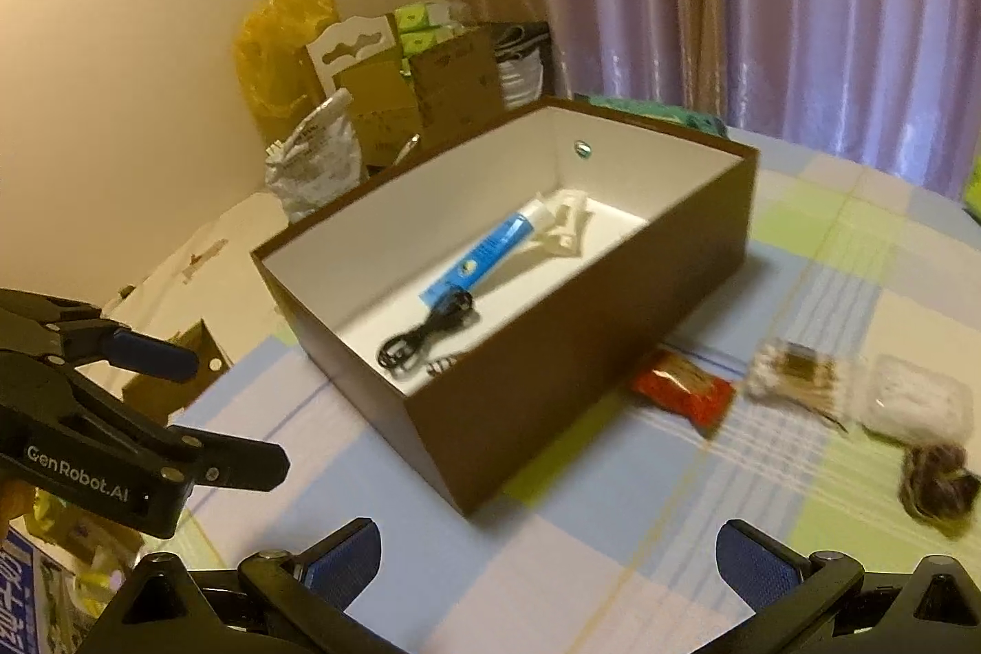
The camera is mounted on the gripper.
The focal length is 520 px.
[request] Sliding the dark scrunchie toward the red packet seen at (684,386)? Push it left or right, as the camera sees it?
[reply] left
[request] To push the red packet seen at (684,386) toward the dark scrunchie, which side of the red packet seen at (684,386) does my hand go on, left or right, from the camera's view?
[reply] left
